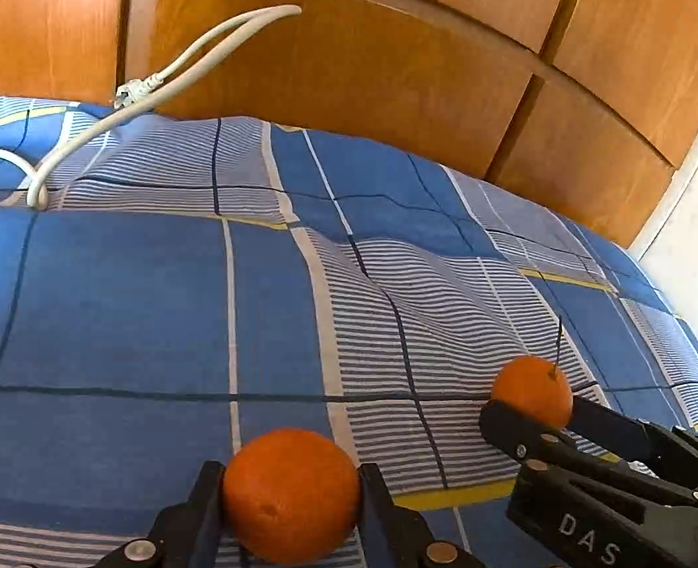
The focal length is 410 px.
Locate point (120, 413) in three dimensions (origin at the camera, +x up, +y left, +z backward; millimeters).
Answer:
(-40, 74, -112)

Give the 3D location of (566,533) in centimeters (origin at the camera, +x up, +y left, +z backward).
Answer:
(-6.1, -6.2, -8.3)

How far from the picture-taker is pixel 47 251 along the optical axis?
0.14 meters

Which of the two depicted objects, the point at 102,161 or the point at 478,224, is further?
the point at 478,224

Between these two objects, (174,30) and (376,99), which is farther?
(376,99)

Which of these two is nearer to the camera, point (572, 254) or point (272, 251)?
point (272, 251)

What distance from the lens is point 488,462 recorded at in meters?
0.15

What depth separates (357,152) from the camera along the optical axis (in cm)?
33.1

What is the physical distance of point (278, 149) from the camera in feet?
0.98

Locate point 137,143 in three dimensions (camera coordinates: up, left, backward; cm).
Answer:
(10.7, 14.3, -24.9)

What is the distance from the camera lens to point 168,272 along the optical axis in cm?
16.0

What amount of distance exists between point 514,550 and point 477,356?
9.7cm

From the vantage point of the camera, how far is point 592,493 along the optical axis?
8.8 cm

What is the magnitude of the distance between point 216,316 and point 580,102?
1.561 feet

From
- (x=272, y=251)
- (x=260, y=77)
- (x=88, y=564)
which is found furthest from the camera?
(x=260, y=77)

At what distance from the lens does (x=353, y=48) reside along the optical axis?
0.32 m

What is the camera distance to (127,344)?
13.1 cm

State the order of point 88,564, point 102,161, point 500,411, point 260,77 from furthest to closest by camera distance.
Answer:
point 260,77 > point 102,161 > point 500,411 > point 88,564

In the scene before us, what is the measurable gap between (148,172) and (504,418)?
23.8 cm

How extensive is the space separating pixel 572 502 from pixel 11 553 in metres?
0.16

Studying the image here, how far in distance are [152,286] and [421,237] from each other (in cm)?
17.1

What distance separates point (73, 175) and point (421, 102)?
30.5 cm

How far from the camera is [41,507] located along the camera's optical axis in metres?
0.08
